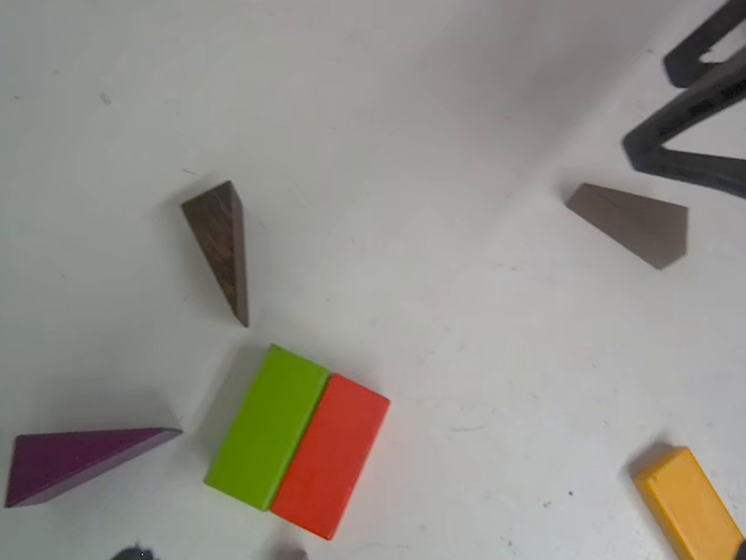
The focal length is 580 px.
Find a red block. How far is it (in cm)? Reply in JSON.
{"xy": [343, 428], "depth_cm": 25.3}
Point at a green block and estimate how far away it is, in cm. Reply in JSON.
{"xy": [258, 450], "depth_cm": 24.6}
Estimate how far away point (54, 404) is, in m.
0.267
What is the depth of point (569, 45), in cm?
36.6
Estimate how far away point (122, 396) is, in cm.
27.2
